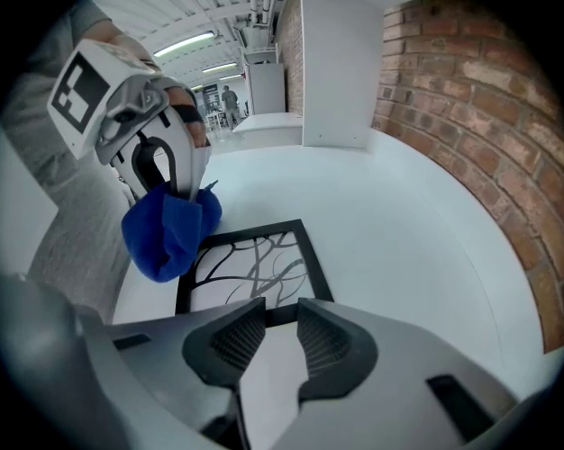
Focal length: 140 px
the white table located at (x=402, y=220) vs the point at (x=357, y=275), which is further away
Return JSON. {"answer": "white table located at (x=402, y=220)"}
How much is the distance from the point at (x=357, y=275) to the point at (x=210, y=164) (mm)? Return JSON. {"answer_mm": 421}
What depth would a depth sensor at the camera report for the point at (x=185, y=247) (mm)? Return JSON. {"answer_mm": 100}
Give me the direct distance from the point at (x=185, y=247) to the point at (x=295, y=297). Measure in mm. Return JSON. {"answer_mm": 107}
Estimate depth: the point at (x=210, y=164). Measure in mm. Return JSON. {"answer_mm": 343}
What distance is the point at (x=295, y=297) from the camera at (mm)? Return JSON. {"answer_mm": 115}
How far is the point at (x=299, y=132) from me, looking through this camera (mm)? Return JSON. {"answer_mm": 848}
